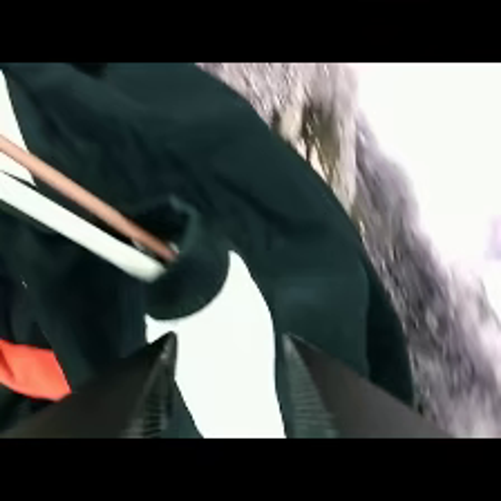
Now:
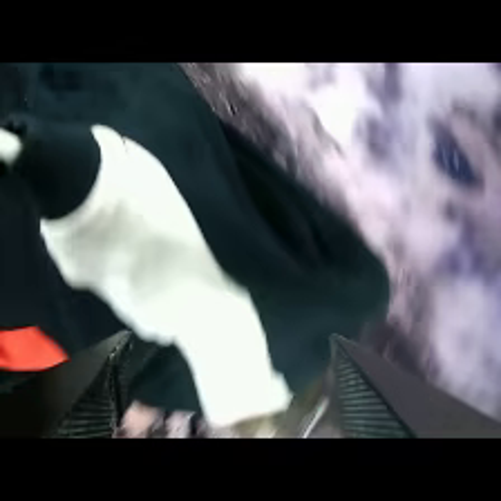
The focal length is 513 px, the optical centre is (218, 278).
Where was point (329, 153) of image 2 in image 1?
[477, 330]
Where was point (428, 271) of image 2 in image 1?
out of view
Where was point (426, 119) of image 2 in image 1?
out of view
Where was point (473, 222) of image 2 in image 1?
out of view
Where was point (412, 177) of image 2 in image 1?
out of view
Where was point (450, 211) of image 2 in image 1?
out of view
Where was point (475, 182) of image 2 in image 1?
out of view
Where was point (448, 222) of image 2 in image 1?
out of view
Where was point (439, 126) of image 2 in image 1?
out of view
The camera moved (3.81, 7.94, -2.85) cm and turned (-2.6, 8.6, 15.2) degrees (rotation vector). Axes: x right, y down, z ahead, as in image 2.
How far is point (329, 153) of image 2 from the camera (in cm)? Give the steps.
Match in image 1: (477, 330)
Lens distortion: small
With the camera's turn undone = (477, 330) rotated by (2.6, -8.6, -15.2) degrees = (388, 249)
Parallax in y = 249 - 153 = 96 px
Pixels from centre = 249 - 278 = -29 px
Depth = (focal length · move down - pixels from centre · move ahead) / parallax = (513 · 7.94 - (-29) · (-2.85)) / 96 = (4073.22 - 82.65) / 96 = 3990.57 / 96 = 41.6 cm
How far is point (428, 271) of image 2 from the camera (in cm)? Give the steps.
Match in image 1: out of view, so can't triangulate
Depth ≈ 41.8 cm
